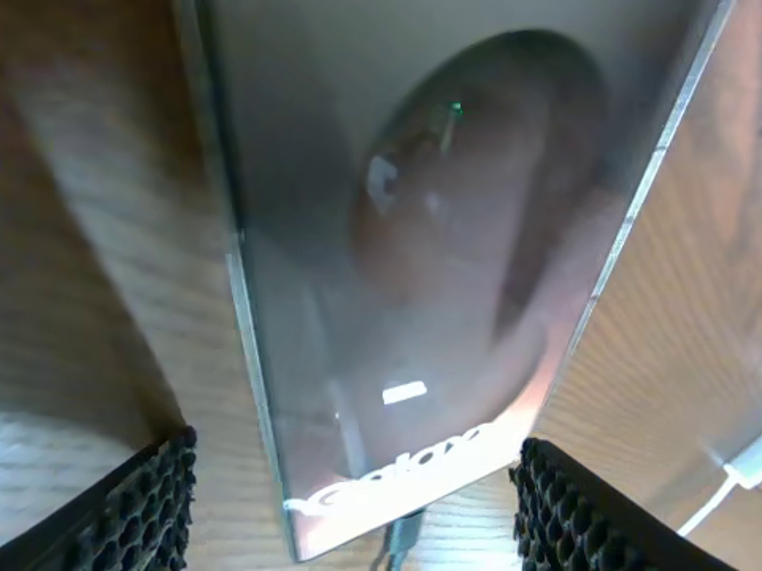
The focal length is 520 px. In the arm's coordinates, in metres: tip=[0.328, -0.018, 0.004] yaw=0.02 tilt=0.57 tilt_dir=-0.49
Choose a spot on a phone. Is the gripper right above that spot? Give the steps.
Phone: pixel (438, 286)
Going straight down, the gripper lands at: (326, 415)
Gap right in the picture: about 0.023 m
Gap up in the picture: about 0.027 m
Picture right, in the arm's axes = (cos(yaw), sin(yaw)) = (cos(0.02), sin(0.02)) = (1.000, 0.020)
Picture up, in the arm's axes = (-sin(yaw), cos(yaw)) = (-0.020, 1.000)
Move = gap right * picture right + gap up * picture up = 0.023 * (1.000, 0.020) + 0.027 * (-0.020, 1.000) = (0.022, 0.027) m
New position = tip + move = (0.328, -0.018) + (0.022, 0.027) = (0.350, 0.009) m
Length of the move = sqrt(0.022^2 + 0.027^2) = 0.035 m
Lined up (within 0.02 m)? 0.035 >= 0.02, so no
